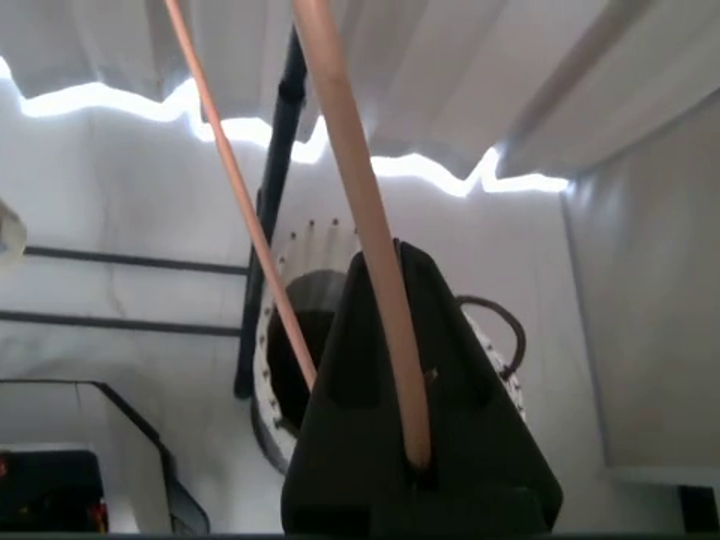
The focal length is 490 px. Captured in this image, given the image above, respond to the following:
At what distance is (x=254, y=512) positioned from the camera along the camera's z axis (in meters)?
0.992

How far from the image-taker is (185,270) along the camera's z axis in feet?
3.477

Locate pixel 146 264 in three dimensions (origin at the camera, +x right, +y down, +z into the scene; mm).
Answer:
(-468, -11, 1036)

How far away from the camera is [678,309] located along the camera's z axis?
3.537ft

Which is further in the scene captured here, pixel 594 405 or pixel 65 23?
pixel 594 405

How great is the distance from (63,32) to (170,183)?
35.0 centimetres

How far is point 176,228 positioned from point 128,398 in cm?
37.6

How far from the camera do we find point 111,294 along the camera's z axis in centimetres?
100.6

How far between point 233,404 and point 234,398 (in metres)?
0.013

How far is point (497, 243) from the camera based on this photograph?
4.307 ft

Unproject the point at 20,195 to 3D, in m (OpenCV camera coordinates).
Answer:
(-0.724, -0.158, 0.994)

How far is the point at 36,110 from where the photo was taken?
102.4cm

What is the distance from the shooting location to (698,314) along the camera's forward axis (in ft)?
3.387

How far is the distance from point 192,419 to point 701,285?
1.115 m

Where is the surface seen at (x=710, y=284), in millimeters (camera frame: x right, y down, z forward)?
(731, 30, 1013)

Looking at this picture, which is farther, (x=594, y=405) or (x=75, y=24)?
(x=594, y=405)

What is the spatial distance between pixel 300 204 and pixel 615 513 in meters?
1.159

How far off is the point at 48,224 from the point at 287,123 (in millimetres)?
788

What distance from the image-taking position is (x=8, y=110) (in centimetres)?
100.7

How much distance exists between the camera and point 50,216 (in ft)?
3.287
